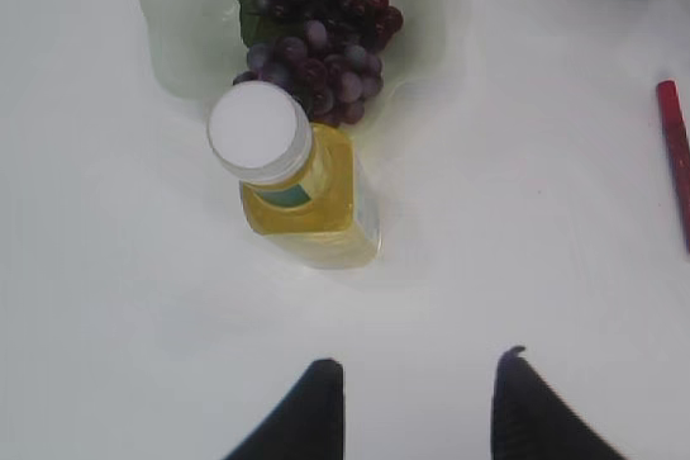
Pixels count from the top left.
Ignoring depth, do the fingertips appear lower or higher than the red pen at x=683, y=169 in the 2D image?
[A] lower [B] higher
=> [A]
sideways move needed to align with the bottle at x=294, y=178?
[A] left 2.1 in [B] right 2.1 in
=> [A]
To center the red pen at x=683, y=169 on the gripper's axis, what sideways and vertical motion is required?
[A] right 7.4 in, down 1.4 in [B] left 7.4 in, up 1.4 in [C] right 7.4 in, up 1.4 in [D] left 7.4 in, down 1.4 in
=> [A]
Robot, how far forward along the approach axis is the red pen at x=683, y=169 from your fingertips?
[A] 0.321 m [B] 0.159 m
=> [A]
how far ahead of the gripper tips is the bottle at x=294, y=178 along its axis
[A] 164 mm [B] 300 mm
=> [A]
